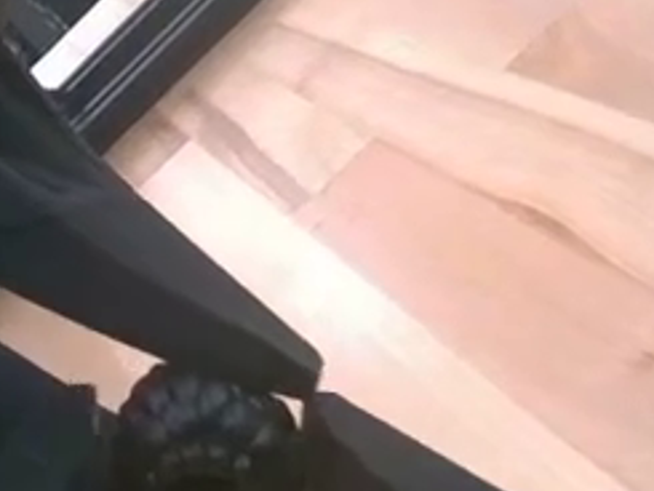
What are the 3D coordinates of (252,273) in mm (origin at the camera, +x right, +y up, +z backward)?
(-29, -10, -323)

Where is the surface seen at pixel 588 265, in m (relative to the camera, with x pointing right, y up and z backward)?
(0.070, -0.006, -0.259)

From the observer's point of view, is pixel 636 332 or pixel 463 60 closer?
pixel 636 332

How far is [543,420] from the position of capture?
0.777 ft

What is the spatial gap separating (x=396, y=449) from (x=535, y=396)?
0.162 m

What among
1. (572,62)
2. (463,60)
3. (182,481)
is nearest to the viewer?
(182,481)

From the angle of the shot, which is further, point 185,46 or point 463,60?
point 185,46

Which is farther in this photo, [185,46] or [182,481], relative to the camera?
[185,46]

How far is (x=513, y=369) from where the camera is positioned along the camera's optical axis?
25.0 centimetres

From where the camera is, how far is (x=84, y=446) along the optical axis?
81 mm

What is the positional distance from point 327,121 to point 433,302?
11.2 cm

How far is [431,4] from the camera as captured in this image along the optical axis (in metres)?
0.369

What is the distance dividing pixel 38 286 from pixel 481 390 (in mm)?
163

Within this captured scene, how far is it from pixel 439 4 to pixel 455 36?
0.026 metres

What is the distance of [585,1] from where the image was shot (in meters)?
0.325

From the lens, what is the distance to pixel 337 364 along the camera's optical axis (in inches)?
10.99

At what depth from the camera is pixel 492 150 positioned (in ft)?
0.994

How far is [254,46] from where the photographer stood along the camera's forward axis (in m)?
0.424

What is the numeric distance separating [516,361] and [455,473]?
173 millimetres

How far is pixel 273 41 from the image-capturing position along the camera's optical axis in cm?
41.8

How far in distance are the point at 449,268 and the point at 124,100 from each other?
0.237 metres

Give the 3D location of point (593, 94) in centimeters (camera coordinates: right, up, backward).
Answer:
(8.0, 4.7, -29.6)

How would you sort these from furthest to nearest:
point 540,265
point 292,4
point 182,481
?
point 292,4
point 540,265
point 182,481
